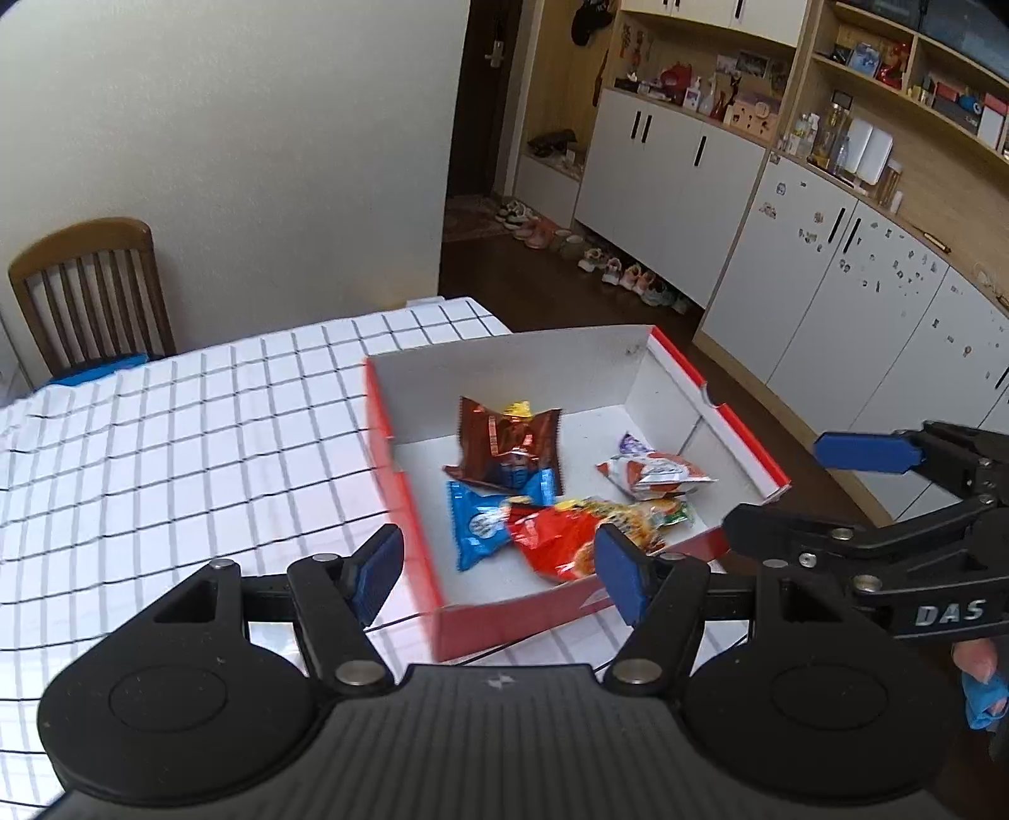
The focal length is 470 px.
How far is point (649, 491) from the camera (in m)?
0.372
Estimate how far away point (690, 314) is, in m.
2.194
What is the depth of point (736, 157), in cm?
151.8
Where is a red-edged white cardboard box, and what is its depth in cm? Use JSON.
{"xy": [615, 380], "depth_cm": 47.9}
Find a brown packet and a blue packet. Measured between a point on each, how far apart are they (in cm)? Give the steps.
Brown packet: pixel (509, 445), depth ≈ 37.3 cm
Blue packet: pixel (478, 516), depth ≈ 35.1 cm
Offset across the image ≈ 5.8 cm
Depth offset = 37.3 − 35.1 = 2.2 cm
Distance = √(offset across the image² + depth offset²) = √(5.8² + 2.2²) = 6.2 cm
